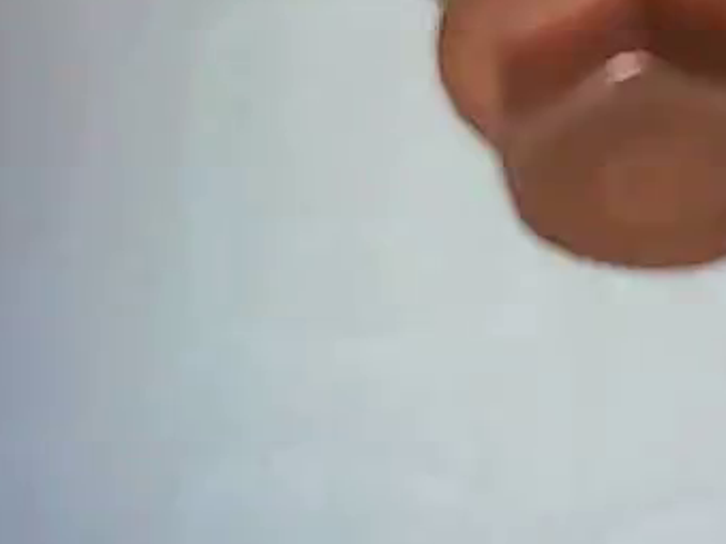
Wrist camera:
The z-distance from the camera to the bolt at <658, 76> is 64mm.
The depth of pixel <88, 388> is 307mm.
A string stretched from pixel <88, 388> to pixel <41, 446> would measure 22mm.
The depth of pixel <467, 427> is 310mm.
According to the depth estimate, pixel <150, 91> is 309mm from the camera.
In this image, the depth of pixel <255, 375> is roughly 308mm.
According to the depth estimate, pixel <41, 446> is 307mm from the camera.
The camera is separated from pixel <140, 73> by 309mm.
